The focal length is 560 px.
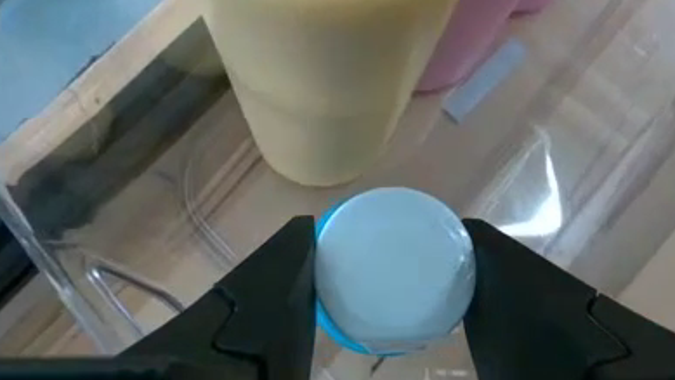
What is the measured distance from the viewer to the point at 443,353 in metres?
0.194

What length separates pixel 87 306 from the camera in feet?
0.634

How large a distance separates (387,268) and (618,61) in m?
0.170

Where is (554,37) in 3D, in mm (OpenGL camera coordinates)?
(84, 59, -214)

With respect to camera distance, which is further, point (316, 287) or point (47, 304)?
point (47, 304)

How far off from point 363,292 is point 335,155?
0.063 metres

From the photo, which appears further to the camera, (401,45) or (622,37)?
(622,37)

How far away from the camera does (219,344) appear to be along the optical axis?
62mm

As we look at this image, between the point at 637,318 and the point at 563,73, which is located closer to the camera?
the point at 637,318

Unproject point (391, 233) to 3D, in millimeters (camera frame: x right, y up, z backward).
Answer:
(9, -7, -94)

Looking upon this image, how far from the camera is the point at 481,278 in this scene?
0.089 metres

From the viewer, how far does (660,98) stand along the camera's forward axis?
0.693ft

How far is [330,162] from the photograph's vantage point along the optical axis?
0.158 meters

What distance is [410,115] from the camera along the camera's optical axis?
206 mm

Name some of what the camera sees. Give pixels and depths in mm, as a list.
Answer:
- small bottle (396, 268): 92 mm

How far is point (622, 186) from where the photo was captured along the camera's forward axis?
205 millimetres

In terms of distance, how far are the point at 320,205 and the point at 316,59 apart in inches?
4.74

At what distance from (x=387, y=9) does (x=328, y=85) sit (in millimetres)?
25
